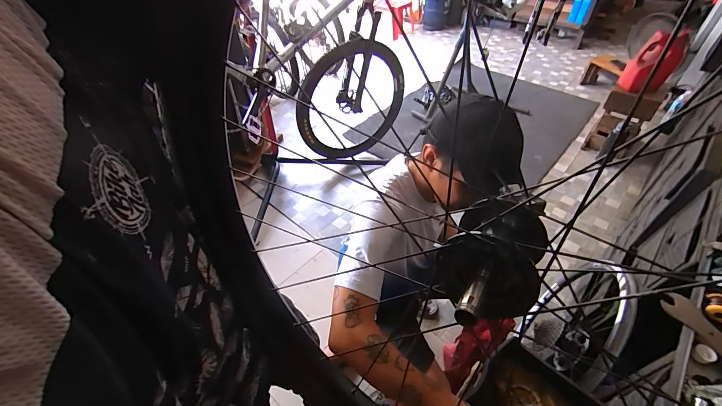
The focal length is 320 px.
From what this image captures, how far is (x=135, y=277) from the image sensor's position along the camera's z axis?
24.2 cm

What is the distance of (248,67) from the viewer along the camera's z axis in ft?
4.231

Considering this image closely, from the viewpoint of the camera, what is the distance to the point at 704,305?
0.500 metres

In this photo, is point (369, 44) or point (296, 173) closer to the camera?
point (369, 44)

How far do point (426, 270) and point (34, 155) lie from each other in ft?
3.055

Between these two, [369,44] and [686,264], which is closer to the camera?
[686,264]

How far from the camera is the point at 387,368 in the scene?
0.586m

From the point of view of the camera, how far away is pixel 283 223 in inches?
71.75

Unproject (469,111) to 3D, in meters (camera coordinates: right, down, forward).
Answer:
(0.207, -0.174, 0.618)

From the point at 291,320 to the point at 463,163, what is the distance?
422mm

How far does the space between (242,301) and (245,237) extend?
91mm

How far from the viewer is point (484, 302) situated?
236 millimetres

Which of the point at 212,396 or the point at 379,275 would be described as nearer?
the point at 212,396

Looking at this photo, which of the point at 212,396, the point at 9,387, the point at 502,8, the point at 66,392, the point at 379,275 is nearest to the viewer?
the point at 9,387

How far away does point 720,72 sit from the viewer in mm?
1529

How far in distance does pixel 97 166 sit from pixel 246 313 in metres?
0.280

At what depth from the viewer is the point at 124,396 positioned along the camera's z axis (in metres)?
0.222

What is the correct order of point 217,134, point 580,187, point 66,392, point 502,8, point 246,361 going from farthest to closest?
point 580,187 → point 502,8 → point 246,361 → point 217,134 → point 66,392

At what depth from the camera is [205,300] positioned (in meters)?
0.354

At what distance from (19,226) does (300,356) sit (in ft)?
1.138

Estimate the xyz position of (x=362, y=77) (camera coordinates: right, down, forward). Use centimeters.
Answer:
(0.6, -65.9, 170.0)

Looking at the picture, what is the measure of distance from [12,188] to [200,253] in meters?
0.198

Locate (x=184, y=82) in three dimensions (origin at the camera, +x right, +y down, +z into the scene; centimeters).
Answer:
(-17.3, -11.8, 31.8)
